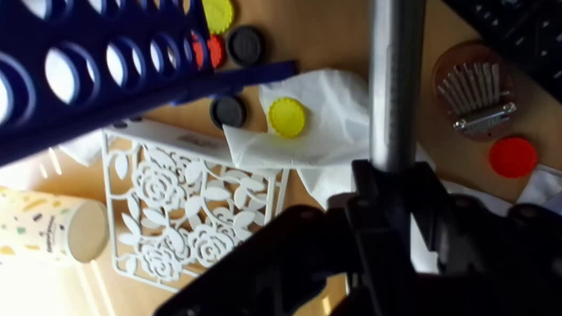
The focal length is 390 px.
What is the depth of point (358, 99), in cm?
28.0
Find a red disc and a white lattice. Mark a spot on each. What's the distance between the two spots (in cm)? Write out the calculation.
Red disc: pixel (512, 156), depth ≈ 28.6 cm
White lattice: pixel (190, 204), depth ≈ 35.1 cm
Offset across the image ≈ 26.2 cm
Depth offset = 35.1 - 28.6 = 6.5 cm
Total distance = sqrt(offset across the image^2 + depth offset^2) = sqrt(26.2^2 + 6.5^2) = 27.0 cm
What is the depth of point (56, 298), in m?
0.491
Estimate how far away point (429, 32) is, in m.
0.275
